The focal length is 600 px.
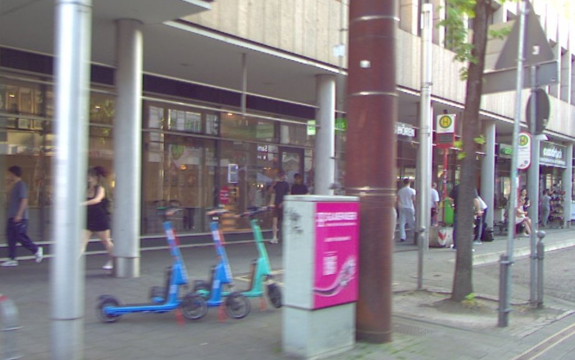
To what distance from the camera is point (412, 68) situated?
16.0 meters

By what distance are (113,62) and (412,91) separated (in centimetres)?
955

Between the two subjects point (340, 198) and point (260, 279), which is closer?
point (340, 198)

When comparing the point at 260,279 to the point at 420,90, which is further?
the point at 420,90

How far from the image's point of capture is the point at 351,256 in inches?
233

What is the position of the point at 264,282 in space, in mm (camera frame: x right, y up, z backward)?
(-301, -1203, -7434)

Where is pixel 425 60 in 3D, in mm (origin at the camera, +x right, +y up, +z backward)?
(3319, 2845, -15974)

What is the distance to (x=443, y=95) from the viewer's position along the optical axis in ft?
57.8

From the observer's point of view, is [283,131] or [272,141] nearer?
[272,141]

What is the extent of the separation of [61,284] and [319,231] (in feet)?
13.5

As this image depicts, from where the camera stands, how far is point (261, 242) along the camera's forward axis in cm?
735

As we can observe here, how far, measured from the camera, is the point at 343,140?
267 inches

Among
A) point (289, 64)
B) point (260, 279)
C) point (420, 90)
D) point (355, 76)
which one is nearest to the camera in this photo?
point (355, 76)

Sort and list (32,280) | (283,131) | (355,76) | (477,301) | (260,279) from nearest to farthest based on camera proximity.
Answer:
(355,76) < (260,279) < (32,280) < (477,301) < (283,131)

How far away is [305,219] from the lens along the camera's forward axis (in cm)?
554

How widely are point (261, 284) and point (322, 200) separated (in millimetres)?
2223

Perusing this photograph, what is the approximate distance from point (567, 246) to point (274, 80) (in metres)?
10.6

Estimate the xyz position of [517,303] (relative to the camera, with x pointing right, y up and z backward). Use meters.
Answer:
(3.10, -1.64, -9.02)

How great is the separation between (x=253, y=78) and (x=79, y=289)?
7792 millimetres

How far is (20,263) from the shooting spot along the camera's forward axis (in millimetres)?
9511

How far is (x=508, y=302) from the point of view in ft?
29.8

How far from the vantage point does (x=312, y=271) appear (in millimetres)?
5491

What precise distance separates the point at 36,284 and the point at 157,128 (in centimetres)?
934
